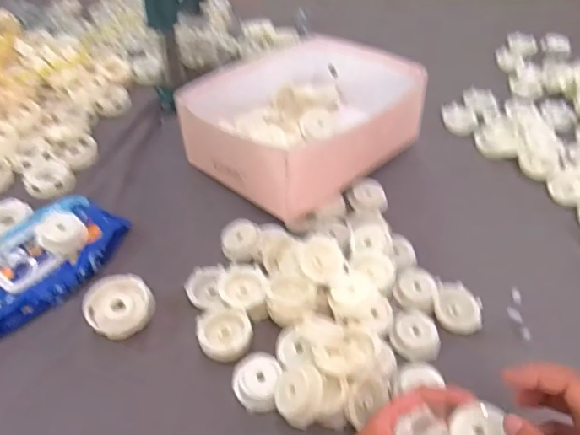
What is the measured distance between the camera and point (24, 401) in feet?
1.579

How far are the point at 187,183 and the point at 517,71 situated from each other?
27.36 inches

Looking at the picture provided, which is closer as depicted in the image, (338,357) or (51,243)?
(338,357)

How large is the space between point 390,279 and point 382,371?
11.2 centimetres

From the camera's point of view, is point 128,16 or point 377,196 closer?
point 377,196

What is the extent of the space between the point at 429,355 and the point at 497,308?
5.57 inches

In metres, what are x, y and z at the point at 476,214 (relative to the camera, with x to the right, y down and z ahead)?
(0.261, -0.004, 0.657)

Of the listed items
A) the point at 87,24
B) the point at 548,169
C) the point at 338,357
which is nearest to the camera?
the point at 338,357

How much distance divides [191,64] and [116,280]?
47.6cm

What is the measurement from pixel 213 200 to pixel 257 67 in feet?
0.840

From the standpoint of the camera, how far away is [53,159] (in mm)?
687

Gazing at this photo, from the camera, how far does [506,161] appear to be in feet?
2.411

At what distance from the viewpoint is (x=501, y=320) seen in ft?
1.885

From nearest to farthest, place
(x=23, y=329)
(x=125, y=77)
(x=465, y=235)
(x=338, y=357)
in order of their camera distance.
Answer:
(x=338, y=357)
(x=23, y=329)
(x=465, y=235)
(x=125, y=77)

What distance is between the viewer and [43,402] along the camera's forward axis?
48.4cm

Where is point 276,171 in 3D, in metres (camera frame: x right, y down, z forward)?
(-0.016, -0.055, 0.561)

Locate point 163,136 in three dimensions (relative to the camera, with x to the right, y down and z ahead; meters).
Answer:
(-0.203, -0.129, 0.751)

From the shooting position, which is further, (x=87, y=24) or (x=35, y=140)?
(x=87, y=24)

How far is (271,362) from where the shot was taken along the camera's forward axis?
47.9 centimetres

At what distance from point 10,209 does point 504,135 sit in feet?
2.383

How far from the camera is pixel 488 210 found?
2.154ft

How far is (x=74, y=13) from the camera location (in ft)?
3.347

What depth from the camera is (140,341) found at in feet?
1.693
